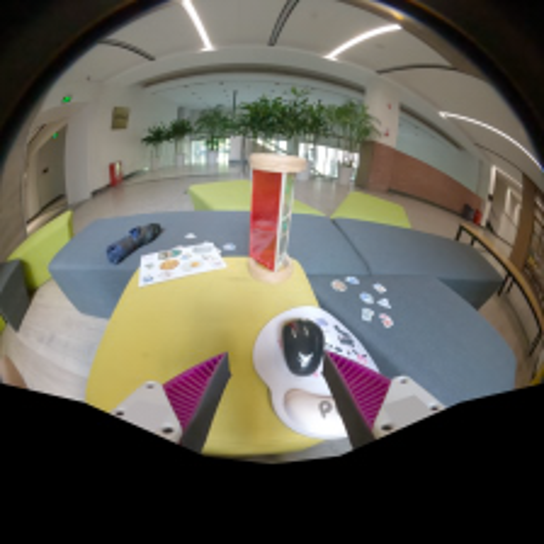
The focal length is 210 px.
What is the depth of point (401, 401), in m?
0.07
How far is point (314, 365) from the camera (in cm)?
26.9
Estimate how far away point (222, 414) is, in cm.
21.8
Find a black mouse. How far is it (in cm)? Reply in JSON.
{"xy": [302, 341], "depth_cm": 28.7}
